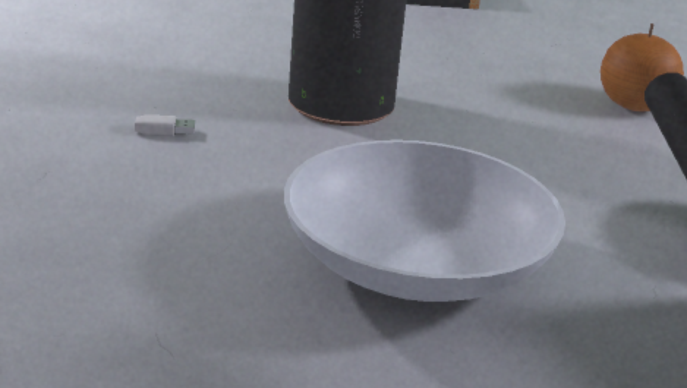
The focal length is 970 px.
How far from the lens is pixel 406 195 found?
54.9 cm

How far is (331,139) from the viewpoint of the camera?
0.631 m

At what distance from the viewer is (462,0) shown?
91.0cm

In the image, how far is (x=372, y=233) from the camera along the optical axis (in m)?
0.522

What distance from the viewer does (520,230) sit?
0.515m

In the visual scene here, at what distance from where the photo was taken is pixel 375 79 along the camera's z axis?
638mm

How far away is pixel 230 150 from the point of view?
1.988 ft

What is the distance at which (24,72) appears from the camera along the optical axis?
68.7cm
